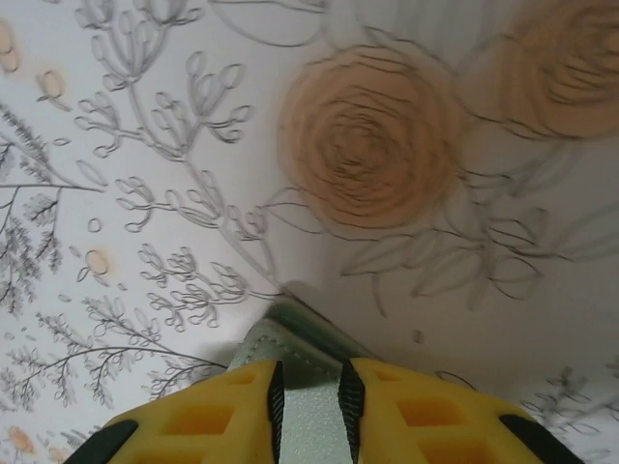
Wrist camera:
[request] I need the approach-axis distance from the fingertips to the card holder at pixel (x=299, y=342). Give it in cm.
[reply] 0.8 cm.
